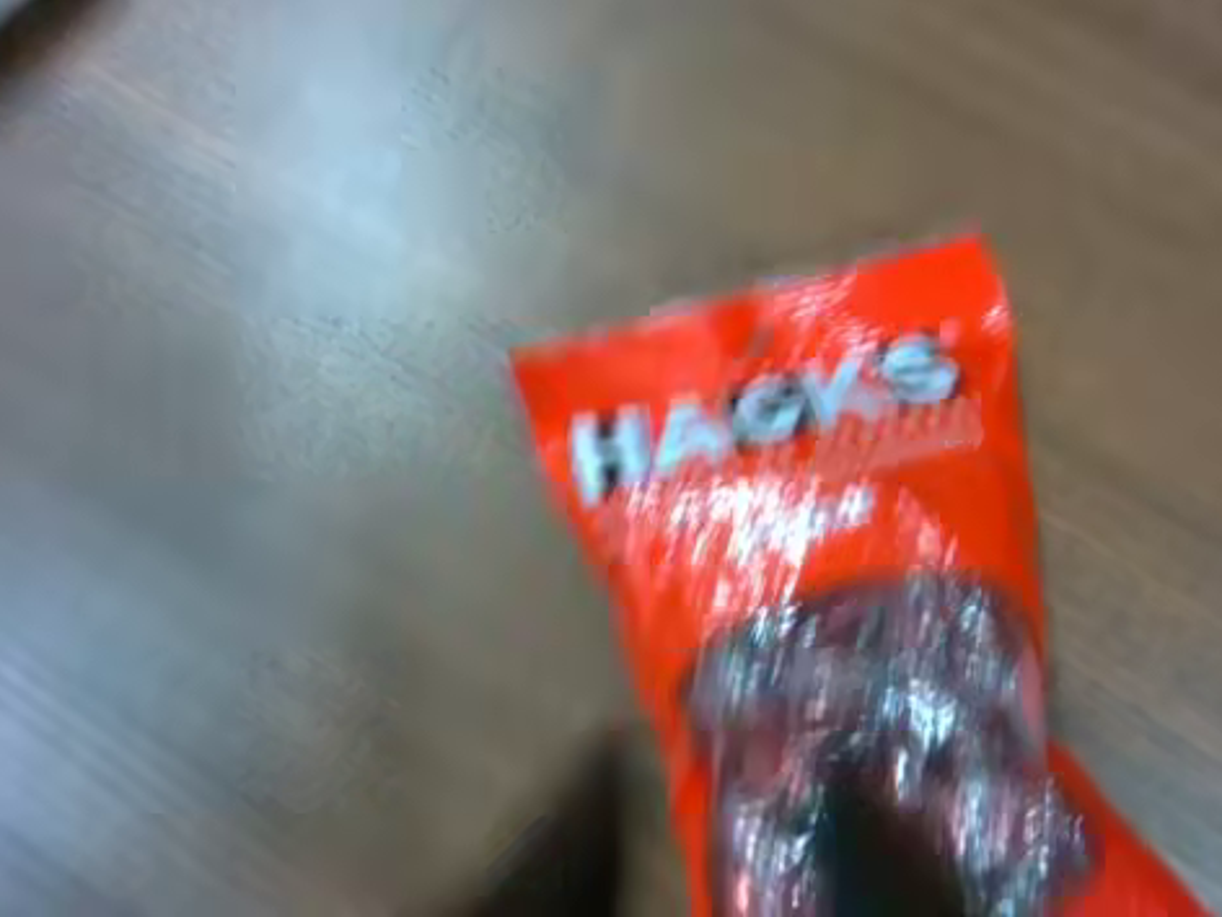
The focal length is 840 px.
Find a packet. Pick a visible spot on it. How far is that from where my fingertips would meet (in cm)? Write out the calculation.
Where the fingertips would meet: at (723, 757), depth ≈ 9.5 cm
Packet: at (780, 446), depth ≈ 17.3 cm
Ahead = object depth - fingertip depth = 17.3 - 9.5 = 7.8 cm
Right of the fingertips ≈ 1.2 cm
Down from the fingertips ≈ -3.5 cm
Total distance = sqrt(ahead^2 + right^2 + down^2) = sqrt(7.8^2 + 1.2^2 + (-3.5)^2) = 8.6 cm
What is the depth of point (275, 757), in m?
0.197
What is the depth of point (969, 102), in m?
0.213
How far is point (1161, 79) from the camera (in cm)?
21.4
